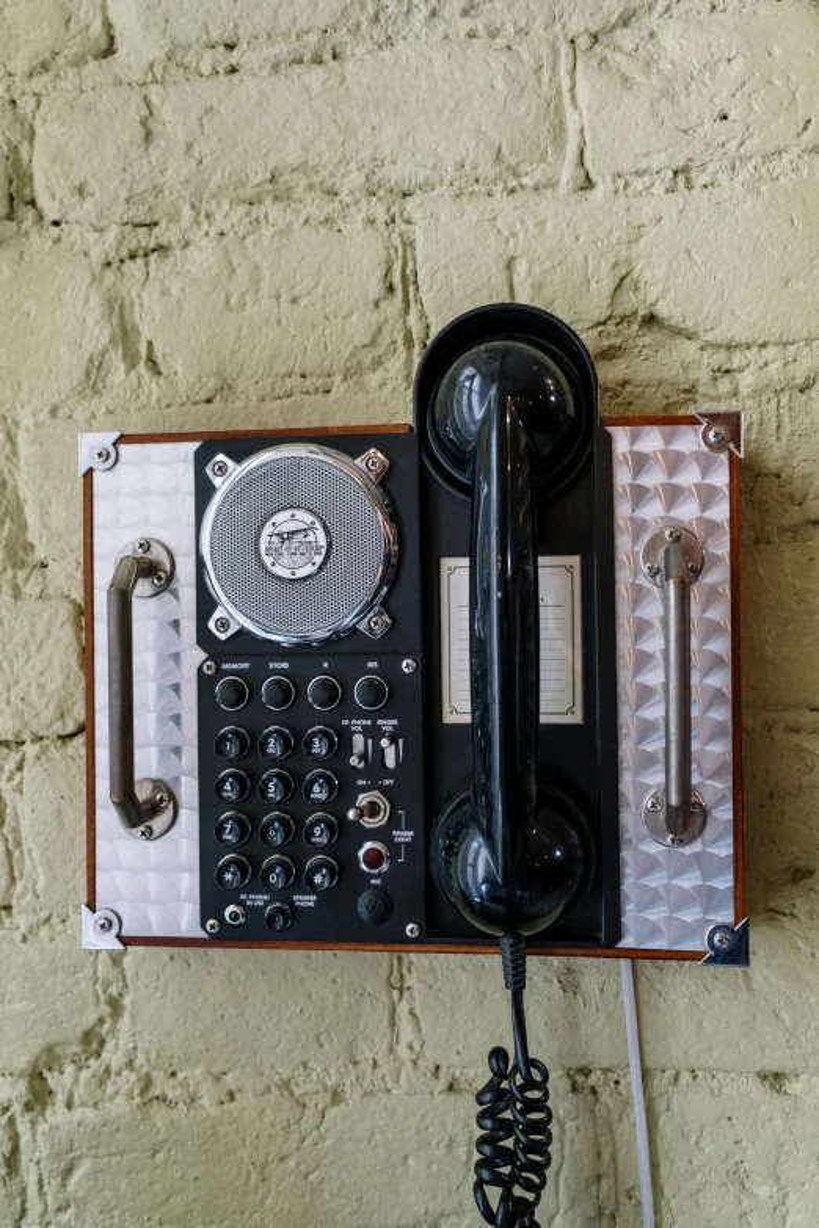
- Can you estimate how wide the white card insert actually is in inches?
- Just about 2.0 in.
- width of the wooden frame in inches?
- That'd be about 9.9 in.
- I'd like the distance from the camera to the wooden frame. (in inches)
- I'd say 18.4 in.
- How far into the scene is the white card insert, counting from the camera in inches?
- The camera is 18.0 in from the white card insert.
